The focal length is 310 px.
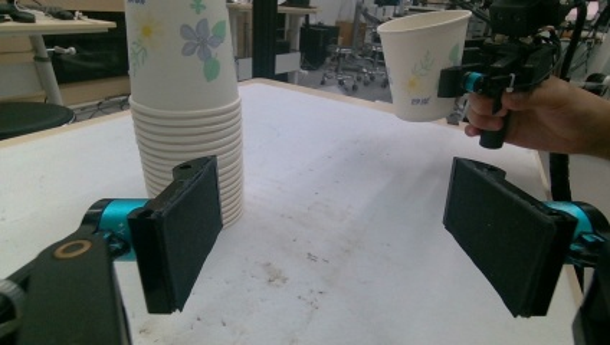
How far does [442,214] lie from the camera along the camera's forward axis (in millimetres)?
279

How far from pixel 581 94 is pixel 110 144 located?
480 millimetres

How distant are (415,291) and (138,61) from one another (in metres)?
0.22

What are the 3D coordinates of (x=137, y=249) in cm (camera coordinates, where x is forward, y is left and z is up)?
(6.9, 3.7, -1.7)

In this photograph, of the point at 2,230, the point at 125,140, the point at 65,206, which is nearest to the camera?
the point at 2,230

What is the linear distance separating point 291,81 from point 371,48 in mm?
1496

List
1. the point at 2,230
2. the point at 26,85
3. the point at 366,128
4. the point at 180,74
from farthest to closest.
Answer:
the point at 26,85, the point at 366,128, the point at 2,230, the point at 180,74

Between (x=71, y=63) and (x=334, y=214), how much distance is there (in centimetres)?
261.5

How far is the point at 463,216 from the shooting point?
0.10m

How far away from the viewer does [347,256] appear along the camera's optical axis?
0.22m

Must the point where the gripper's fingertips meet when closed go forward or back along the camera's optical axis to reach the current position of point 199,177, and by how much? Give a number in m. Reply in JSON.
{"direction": "back", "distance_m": 0.025}

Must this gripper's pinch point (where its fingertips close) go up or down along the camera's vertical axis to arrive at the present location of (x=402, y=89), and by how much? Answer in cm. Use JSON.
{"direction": "up", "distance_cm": 7.9}

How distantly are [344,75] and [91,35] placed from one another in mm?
2453

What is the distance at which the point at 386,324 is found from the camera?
0.18 m

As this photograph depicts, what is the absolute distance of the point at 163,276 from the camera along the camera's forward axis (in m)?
0.07

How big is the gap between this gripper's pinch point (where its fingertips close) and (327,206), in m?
0.16

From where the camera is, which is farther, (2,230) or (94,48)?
(94,48)

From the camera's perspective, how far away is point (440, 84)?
10.07 inches

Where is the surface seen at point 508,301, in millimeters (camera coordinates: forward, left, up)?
(76, -50, -32)

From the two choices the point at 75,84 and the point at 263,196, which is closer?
the point at 263,196

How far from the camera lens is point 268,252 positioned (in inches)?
8.69

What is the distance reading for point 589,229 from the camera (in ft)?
0.24

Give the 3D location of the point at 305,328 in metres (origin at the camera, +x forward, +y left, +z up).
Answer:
(0.172, 0.000, -0.086)

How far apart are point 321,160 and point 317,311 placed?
0.647ft

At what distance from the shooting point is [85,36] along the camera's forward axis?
2.16 meters

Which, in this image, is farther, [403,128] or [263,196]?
[403,128]

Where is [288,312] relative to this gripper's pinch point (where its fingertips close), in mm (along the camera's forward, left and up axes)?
(66, 19, -74)
